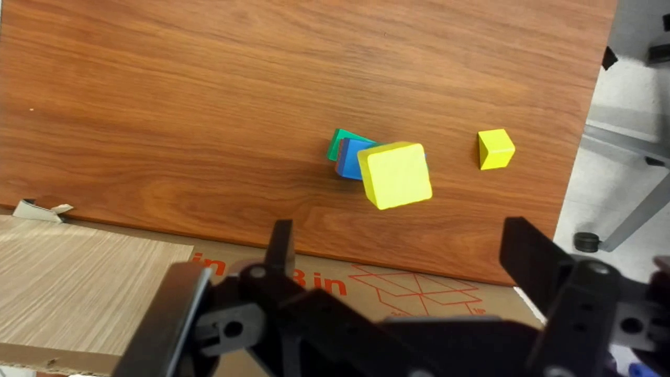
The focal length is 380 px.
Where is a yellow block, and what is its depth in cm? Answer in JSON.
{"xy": [401, 176], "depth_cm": 19.8}
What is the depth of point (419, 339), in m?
0.09
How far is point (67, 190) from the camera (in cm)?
38.1
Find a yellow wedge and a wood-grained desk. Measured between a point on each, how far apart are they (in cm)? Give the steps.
Yellow wedge: pixel (497, 149), depth ≈ 39.4 cm
Wood-grained desk: pixel (209, 93), depth ≈ 38.0 cm
Offset in the image plane ≈ 29.6 cm
Depth offset = 39.4 - 38.0 = 1.4 cm
Total distance = sqrt(offset in the image plane^2 + depth offset^2) = sqrt(29.6^2 + 1.4^2) = 29.6 cm
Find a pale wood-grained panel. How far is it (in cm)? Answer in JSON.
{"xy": [93, 283], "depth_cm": 32.5}
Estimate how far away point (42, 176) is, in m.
0.38
